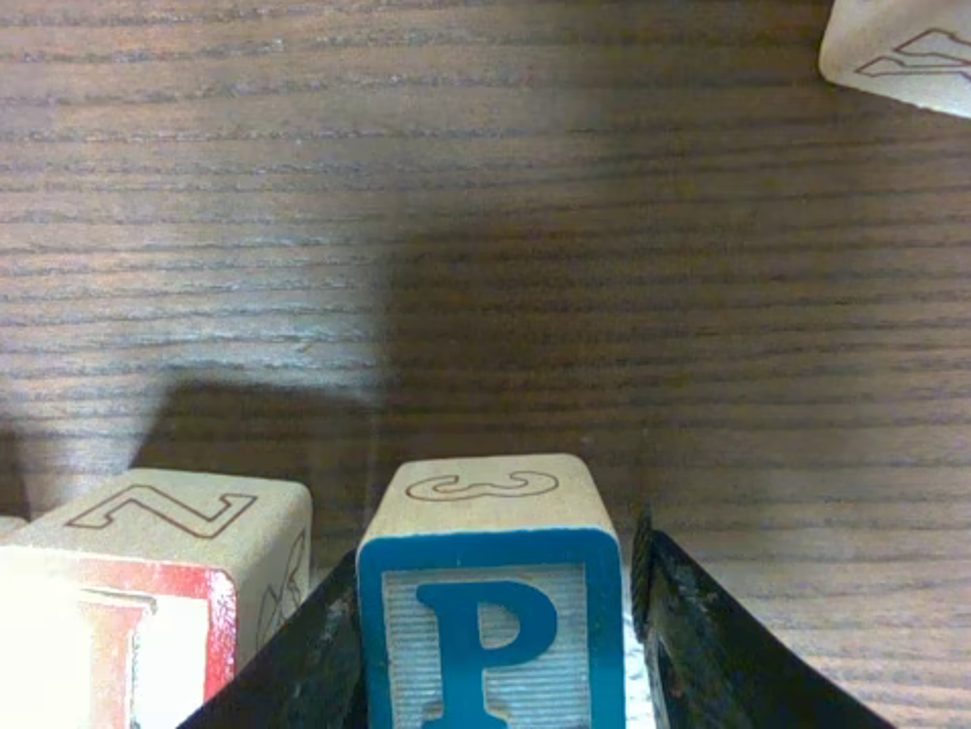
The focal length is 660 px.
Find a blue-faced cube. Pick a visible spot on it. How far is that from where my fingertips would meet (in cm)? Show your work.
Where the fingertips would meet: pixel (492, 602), depth: about 9.5 cm
Blue-faced cube: pixel (488, 547), depth: about 7.4 cm
Forward = object depth - fingertip depth = 7.4 - 9.5 = -2.1 cm
Right of the fingertips: about 0.0 cm
Down from the fingertips: about -1.4 cm
Straight-line distance = sqrt(forward^2 + right^2 + down^2) = sqrt((-2.1)^2 + 0.0^2 + (-1.4)^2) = 2.5 cm
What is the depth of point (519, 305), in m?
0.099
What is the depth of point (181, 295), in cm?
9.9
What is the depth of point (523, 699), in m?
0.076
